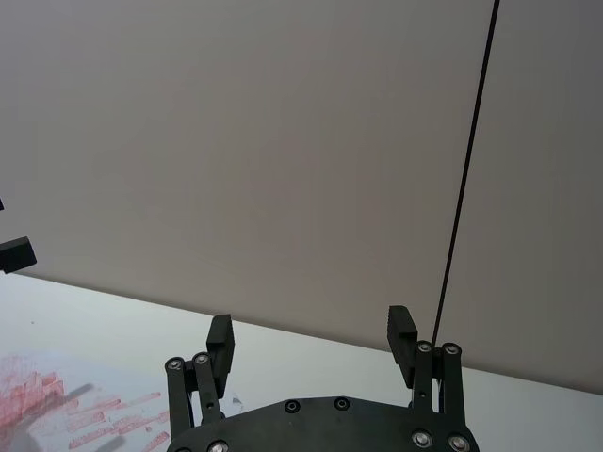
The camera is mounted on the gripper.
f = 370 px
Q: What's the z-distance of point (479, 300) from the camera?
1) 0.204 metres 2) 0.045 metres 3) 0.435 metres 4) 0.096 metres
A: 3
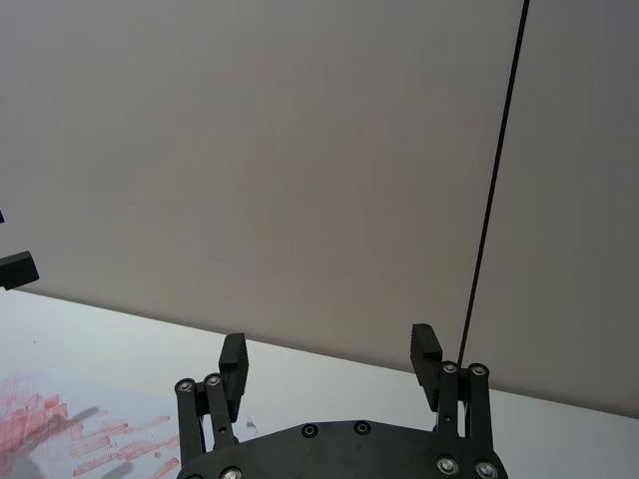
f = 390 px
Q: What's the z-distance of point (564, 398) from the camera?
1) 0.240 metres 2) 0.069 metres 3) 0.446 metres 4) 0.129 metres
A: 3
